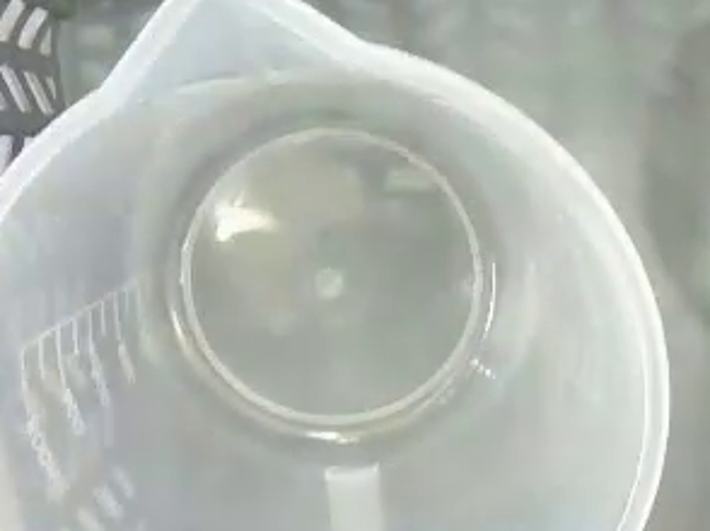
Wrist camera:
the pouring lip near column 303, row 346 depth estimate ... 20.7 cm
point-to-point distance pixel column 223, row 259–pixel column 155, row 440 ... 5.1 cm
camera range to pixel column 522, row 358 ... 17.0 cm
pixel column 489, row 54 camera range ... 20.9 cm
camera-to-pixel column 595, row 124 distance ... 21.1 cm
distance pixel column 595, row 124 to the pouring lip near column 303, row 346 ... 9.0 cm
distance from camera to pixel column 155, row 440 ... 16.6 cm
